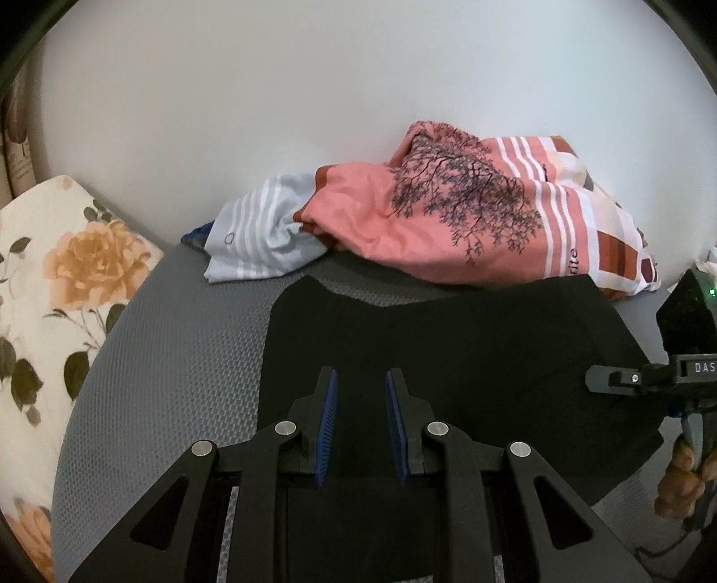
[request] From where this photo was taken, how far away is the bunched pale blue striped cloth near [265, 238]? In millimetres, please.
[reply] Around 267 mm.
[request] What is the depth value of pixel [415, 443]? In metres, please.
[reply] 0.073 m.
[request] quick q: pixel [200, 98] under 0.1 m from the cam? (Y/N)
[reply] N
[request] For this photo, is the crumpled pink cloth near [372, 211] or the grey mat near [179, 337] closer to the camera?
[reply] The grey mat, I think.
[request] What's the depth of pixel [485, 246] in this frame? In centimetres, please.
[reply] It's about 24.2 cm away.
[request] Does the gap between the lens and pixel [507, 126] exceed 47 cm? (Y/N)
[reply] N
